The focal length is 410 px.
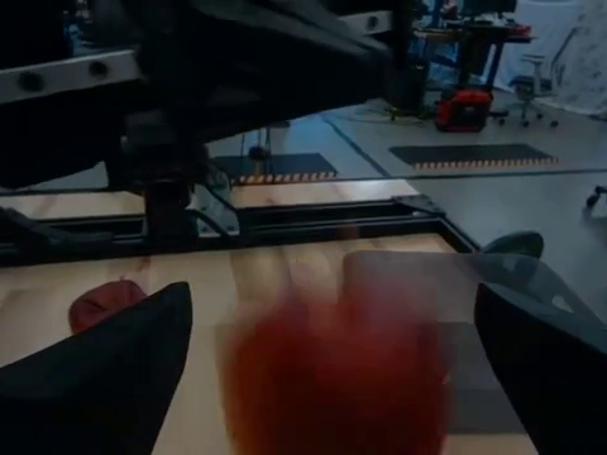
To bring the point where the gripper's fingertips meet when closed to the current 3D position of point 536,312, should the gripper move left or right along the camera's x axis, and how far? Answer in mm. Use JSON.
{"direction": "right", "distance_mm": 40}

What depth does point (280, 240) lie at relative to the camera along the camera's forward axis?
529mm

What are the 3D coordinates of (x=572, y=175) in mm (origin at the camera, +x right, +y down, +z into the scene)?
(2231, -436, 3410)

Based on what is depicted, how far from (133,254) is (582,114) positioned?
20.497 ft

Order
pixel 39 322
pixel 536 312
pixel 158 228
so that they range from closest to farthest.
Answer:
pixel 536 312, pixel 39 322, pixel 158 228

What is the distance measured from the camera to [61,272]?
0.451m

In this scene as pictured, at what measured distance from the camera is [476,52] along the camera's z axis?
15.178 feet

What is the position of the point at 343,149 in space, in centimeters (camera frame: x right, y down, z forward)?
(34.5, -67.4, 358.4)

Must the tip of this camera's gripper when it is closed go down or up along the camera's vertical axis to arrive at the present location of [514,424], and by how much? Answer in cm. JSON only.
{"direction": "down", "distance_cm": 12.9}

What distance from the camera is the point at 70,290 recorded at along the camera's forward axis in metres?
0.425

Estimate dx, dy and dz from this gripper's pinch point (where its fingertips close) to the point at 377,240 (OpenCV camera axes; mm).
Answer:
(89, -1, 442)

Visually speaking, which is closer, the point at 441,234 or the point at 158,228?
the point at 158,228

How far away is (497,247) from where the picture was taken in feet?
1.643

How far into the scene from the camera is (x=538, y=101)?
537.4cm

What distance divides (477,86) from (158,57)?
515.0 cm

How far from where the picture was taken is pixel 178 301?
96 mm

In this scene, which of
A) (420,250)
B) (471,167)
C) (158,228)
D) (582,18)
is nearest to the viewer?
(158,228)

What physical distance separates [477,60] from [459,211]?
2886 millimetres

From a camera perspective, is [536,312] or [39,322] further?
[39,322]

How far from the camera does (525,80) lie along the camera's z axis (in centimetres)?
519.3

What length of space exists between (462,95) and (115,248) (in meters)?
4.495

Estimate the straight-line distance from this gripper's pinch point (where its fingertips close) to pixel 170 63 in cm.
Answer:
9.4

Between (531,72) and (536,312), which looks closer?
(536,312)

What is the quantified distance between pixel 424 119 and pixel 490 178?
1.669m

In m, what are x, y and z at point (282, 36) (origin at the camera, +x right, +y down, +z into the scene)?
(-0.006, -0.053, 0.114)

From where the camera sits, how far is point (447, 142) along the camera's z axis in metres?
3.965

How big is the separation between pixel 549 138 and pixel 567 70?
1387 mm
